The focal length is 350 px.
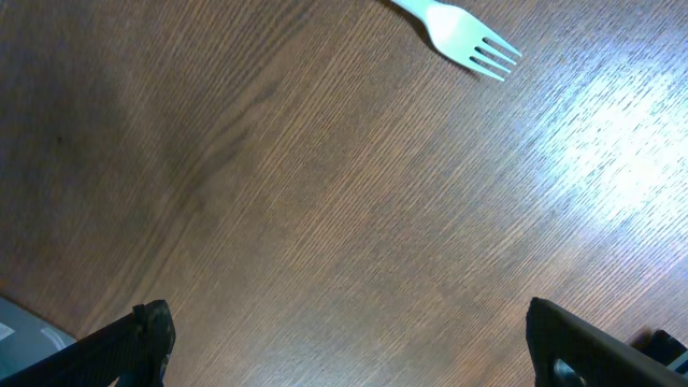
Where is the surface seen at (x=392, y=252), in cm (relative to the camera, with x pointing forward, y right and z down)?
(24.6, 3.7, 4.2)

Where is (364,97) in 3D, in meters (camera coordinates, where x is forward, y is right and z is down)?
(0.220, 0.015, -0.060)

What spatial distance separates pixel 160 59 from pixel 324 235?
0.516 feet

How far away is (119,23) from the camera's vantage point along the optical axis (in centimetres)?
21.8

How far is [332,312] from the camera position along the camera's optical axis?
0.261 meters

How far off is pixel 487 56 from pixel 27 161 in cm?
32.0

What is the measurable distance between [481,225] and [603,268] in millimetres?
91

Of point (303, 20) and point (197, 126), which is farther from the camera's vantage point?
point (197, 126)

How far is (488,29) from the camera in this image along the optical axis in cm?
20.4

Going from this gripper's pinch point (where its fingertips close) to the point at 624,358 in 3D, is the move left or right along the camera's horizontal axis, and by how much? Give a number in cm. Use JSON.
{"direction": "right", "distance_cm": 5.3}

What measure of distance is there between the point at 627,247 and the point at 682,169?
5.9 centimetres

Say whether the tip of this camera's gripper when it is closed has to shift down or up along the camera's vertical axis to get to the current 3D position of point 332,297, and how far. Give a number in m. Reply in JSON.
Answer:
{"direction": "down", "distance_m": 0.043}

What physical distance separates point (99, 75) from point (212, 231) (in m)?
0.126

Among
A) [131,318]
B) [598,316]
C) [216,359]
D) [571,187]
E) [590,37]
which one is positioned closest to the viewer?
[131,318]

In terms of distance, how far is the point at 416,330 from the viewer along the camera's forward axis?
26.1 cm

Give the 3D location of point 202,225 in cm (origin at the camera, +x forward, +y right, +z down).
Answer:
(25.0, -9.9, 2.4)

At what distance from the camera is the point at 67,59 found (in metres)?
0.226

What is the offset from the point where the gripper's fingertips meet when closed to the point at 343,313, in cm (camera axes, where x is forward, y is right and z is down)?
(16.6, 0.2, 5.6)

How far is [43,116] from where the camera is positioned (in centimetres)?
23.7

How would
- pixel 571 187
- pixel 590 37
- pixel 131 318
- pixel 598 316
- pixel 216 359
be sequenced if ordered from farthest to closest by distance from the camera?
pixel 216 359 → pixel 598 316 → pixel 571 187 → pixel 590 37 → pixel 131 318

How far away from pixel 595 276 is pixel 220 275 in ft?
0.877

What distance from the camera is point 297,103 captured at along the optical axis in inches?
8.82

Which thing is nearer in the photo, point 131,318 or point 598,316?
point 131,318

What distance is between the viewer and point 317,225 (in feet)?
0.801

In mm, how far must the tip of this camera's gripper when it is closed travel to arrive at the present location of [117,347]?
52

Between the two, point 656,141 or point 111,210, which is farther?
point 111,210

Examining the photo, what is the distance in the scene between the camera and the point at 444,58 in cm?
21.2
